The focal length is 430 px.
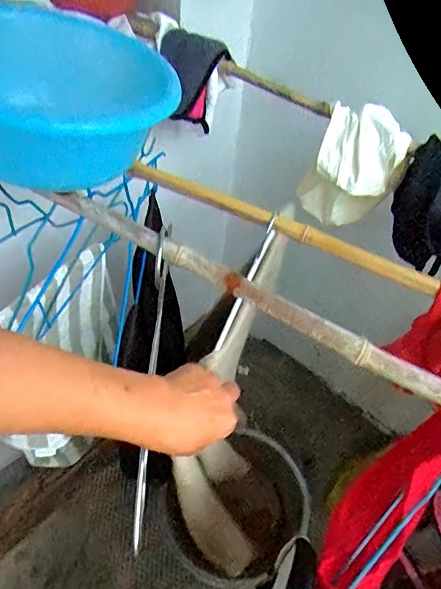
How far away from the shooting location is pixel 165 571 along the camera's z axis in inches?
41.01

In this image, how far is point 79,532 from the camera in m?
1.023

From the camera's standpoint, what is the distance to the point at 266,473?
3.941ft

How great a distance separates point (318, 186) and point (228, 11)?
0.387 m

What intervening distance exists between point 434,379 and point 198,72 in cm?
56.3

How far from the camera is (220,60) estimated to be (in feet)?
2.190

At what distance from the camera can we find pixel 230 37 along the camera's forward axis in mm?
842

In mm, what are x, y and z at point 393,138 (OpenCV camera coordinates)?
(248, -224, 614)

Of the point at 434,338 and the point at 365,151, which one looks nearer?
the point at 434,338

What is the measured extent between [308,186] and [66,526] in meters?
0.950

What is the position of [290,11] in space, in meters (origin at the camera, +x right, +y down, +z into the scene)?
(0.141, -0.570, 0.860)

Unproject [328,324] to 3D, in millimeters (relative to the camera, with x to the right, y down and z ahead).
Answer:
(94, 26, 373)

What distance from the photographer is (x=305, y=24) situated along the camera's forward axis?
884mm

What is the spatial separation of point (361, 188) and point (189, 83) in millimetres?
318

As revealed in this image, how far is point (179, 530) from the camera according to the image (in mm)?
1085

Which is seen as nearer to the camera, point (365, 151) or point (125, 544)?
point (365, 151)

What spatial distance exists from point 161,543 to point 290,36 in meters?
1.207

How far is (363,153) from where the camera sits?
24.30 inches

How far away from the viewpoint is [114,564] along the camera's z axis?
3.372ft

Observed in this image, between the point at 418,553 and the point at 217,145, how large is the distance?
2.957 feet

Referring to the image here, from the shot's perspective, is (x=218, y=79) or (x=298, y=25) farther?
(x=298, y=25)

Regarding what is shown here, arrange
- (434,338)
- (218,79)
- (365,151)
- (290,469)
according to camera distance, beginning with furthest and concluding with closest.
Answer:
(290,469) > (218,79) > (365,151) > (434,338)

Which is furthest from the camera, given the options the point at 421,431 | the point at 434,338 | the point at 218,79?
the point at 218,79
